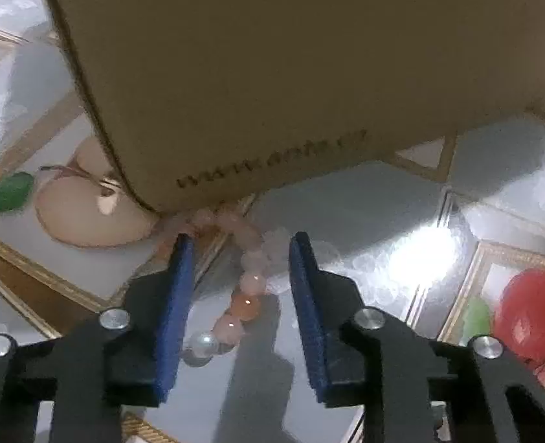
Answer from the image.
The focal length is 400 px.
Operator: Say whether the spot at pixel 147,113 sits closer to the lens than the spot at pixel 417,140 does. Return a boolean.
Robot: true
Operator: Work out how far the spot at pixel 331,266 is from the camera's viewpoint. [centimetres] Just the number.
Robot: 14.9
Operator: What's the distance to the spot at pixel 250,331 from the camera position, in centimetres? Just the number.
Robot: 13.6
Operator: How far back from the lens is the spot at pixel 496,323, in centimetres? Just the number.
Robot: 13.5
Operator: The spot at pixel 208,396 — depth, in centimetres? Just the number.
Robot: 12.4
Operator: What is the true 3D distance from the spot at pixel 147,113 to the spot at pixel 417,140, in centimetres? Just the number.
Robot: 12.2
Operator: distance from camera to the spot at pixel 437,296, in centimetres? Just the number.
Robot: 14.2
